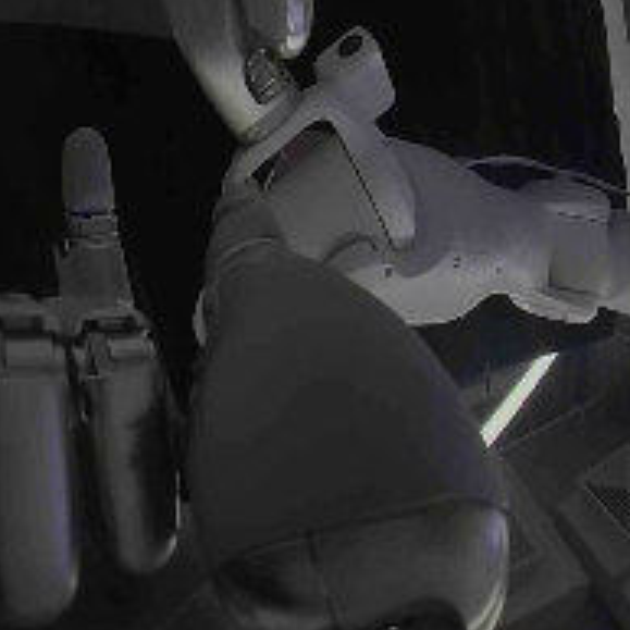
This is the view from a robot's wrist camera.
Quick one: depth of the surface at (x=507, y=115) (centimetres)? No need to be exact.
The camera sees the surface at (x=507, y=115) at a depth of 136 cm.

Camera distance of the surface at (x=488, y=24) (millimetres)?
Along the camera's viewing axis, the surface at (x=488, y=24) is 1292 mm out.

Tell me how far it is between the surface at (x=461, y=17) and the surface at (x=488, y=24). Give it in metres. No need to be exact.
The actual distance between the surface at (x=461, y=17) and the surface at (x=488, y=24) is close to 0.10 m.

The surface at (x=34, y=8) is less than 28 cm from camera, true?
no

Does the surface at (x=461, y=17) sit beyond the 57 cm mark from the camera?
yes

